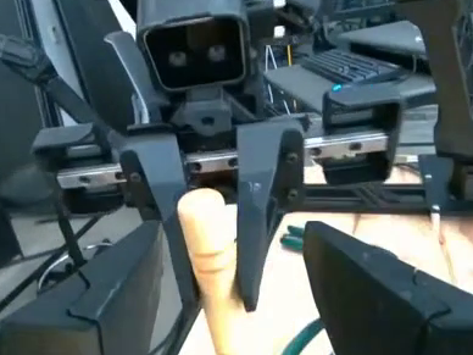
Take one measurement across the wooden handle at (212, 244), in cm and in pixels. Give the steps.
Real size ≈ 6.6 cm
Edges: (198, 189), (240, 345)
Size in pixels = √((240 - 198)² + (345 - 189)²) = 162 px
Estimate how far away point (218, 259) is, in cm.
14.4
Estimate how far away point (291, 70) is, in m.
1.484
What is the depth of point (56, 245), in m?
2.490
